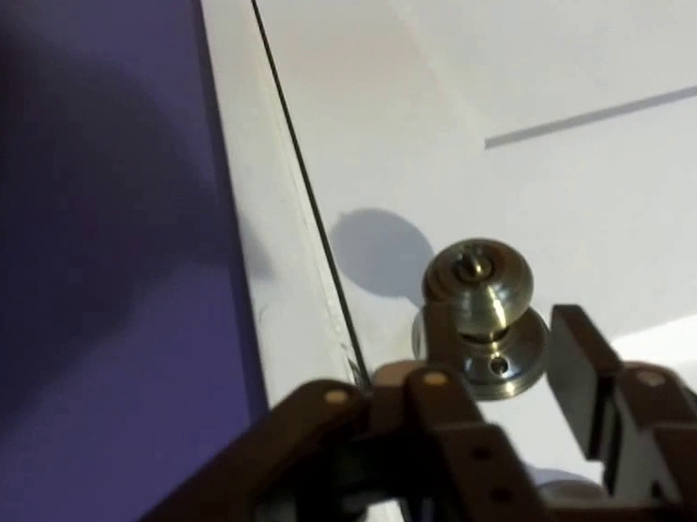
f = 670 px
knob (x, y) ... (x=480, y=284)
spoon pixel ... no spoon visible
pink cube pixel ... pink cube not visible
